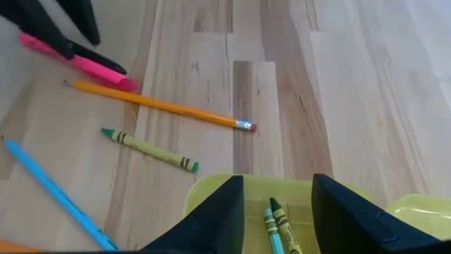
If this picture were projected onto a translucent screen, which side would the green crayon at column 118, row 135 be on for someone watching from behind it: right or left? right
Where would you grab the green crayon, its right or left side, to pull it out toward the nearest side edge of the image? left
